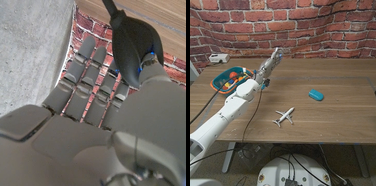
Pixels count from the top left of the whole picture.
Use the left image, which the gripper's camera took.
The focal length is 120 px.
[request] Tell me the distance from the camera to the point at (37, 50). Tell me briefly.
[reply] About 545 mm from the camera.
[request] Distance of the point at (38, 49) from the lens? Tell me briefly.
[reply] 550 mm or so.
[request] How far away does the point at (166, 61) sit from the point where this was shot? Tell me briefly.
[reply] The point at (166, 61) sits about 705 mm away.
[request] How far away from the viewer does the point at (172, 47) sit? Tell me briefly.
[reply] Maybe 589 mm.
